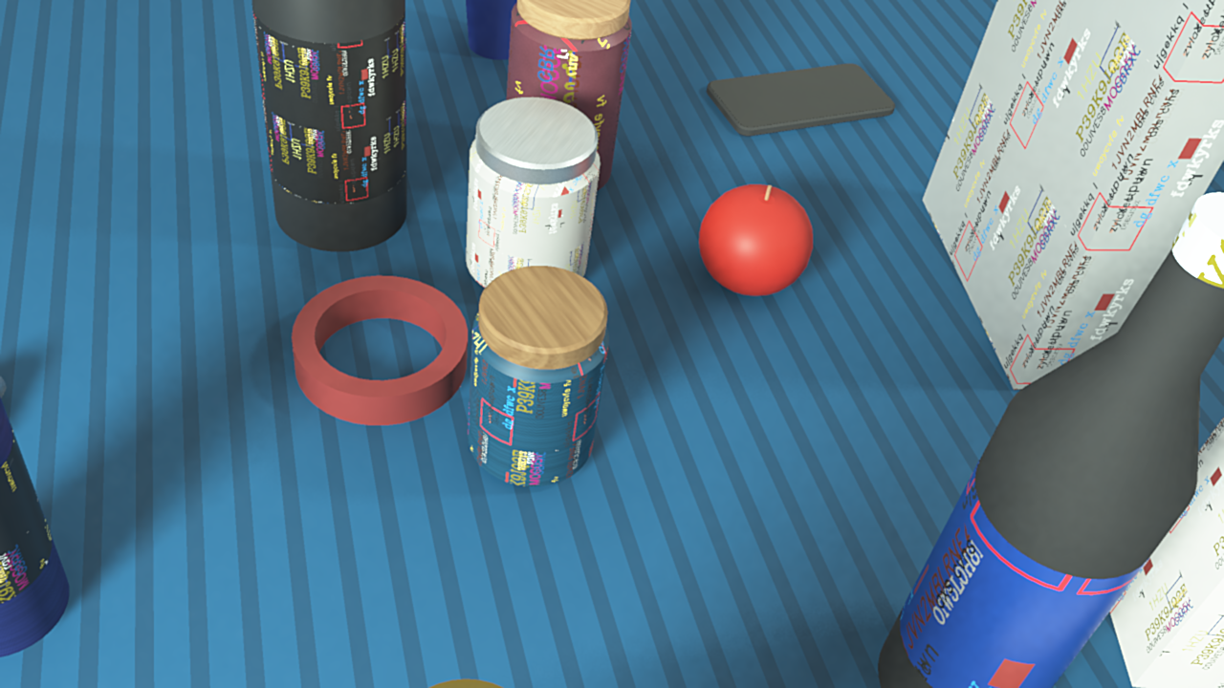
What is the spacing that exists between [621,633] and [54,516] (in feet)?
0.975

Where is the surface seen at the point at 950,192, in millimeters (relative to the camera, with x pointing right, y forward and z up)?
(242, 843, 108)

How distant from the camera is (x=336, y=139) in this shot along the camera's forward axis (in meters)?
0.713

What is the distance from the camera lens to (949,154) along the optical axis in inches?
33.30

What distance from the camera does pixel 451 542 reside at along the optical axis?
62.4 cm

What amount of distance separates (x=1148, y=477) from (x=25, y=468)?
1.507 ft

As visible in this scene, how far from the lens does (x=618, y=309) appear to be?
767 mm

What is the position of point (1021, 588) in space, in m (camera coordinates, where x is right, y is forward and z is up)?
(0.167, 0.481, -0.100)

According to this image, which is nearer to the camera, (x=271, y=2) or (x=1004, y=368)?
(x=271, y=2)

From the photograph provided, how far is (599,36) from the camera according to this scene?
751 millimetres

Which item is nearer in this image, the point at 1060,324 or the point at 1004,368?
the point at 1060,324

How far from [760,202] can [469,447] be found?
0.244m

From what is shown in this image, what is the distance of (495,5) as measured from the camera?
36.29 inches

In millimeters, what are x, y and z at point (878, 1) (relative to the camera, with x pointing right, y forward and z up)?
(250, 1109, 322)

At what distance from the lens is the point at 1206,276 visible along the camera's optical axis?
389mm

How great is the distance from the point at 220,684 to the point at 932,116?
709 mm

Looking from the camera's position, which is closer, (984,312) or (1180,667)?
(1180,667)

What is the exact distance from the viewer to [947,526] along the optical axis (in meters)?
0.526

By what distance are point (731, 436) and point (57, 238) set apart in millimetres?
444

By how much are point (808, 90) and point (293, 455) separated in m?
0.534

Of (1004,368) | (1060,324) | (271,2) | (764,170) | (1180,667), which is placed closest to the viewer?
(1180,667)

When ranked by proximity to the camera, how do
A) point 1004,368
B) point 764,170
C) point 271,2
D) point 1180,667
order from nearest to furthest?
point 1180,667
point 271,2
point 1004,368
point 764,170

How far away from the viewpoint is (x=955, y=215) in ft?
2.741
